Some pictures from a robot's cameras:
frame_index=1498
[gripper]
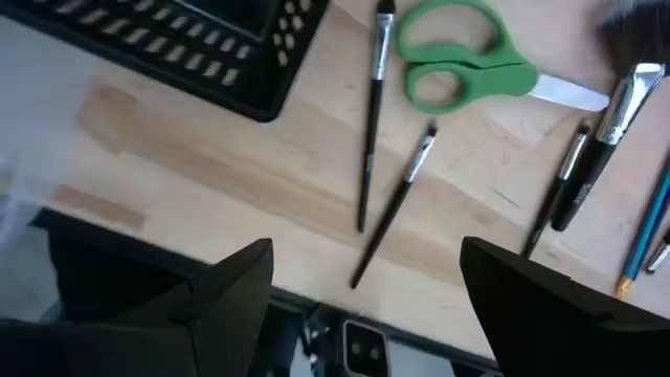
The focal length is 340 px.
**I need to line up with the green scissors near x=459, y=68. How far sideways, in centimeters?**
5.0 cm to the right

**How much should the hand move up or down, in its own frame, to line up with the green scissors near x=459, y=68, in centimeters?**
5.6 cm up

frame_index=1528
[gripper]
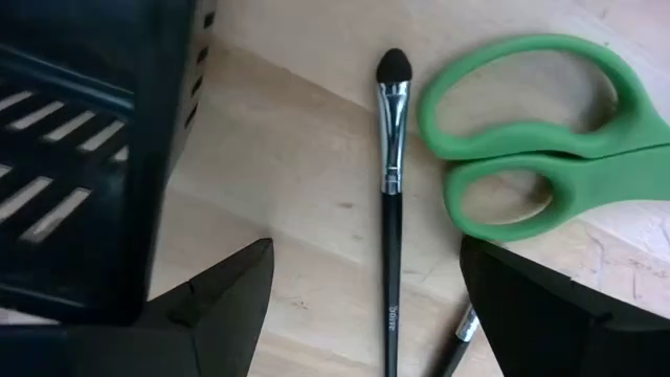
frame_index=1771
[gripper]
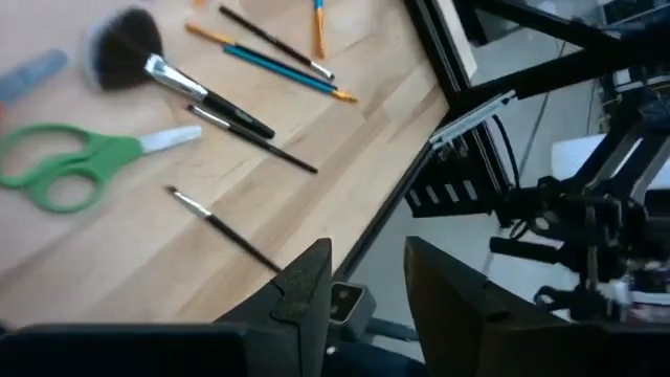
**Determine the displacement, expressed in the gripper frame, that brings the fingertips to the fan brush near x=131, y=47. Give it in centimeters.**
16.1 cm to the left, 7.1 cm up and 16.8 cm forward

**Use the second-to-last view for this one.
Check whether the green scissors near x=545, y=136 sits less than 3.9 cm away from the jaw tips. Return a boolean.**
false

